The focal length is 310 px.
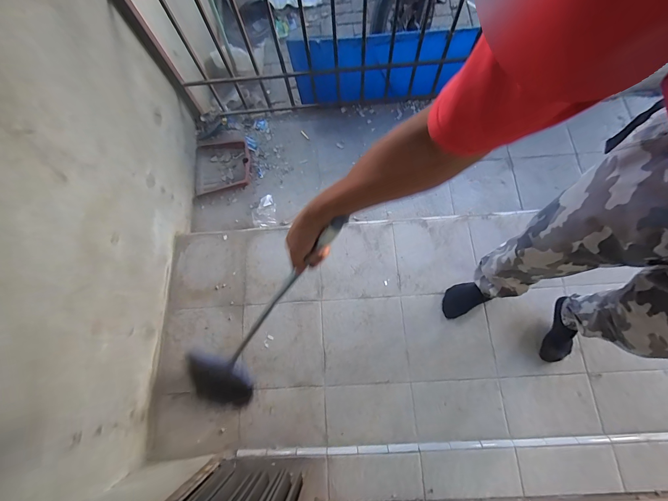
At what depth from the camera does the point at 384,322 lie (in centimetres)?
113.0

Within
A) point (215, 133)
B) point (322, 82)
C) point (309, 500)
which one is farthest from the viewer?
point (215, 133)

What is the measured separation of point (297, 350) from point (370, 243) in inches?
19.39

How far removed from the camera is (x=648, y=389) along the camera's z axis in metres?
1.032

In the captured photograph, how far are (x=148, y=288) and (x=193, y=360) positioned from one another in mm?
304

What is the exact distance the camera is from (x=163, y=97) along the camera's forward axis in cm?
122.3

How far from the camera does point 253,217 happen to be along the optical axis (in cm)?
139.0

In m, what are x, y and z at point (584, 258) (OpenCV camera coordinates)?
(0.455, 0.015, 0.559)

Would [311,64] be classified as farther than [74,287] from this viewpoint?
Yes

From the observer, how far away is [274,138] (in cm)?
154.1

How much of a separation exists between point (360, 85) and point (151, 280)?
1203 millimetres

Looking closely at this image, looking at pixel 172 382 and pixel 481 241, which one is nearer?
pixel 172 382

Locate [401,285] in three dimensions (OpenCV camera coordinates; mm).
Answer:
(258, 132, 1170)

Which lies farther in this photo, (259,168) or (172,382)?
(259,168)

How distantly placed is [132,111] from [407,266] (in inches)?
44.55

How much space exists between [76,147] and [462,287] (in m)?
1.287

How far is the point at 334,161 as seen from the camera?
4.830ft

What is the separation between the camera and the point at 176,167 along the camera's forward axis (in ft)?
4.333

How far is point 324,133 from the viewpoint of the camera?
5.016 feet

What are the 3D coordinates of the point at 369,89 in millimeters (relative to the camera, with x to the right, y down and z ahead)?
(164, -754, 1438)

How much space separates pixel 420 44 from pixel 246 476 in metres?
1.650

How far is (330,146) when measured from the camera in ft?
4.921

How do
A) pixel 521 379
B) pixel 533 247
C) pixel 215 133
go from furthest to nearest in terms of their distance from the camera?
1. pixel 215 133
2. pixel 521 379
3. pixel 533 247
